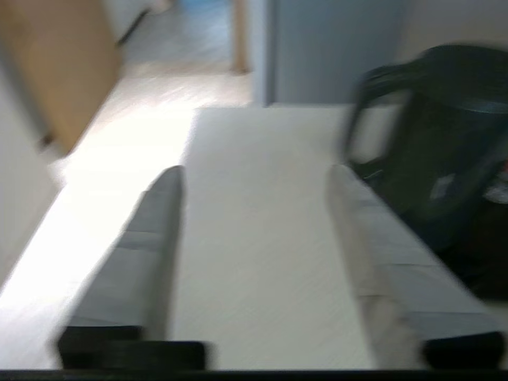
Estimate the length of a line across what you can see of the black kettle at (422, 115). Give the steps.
Physical size ≈ 17.9 cm
Opposite edges: (365, 77), (500, 167)
Apparent size = √((500 - 365)² + (167 - 77)²) = 162 px
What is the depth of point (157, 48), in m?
3.348
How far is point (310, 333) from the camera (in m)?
0.416
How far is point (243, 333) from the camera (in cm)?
42.2
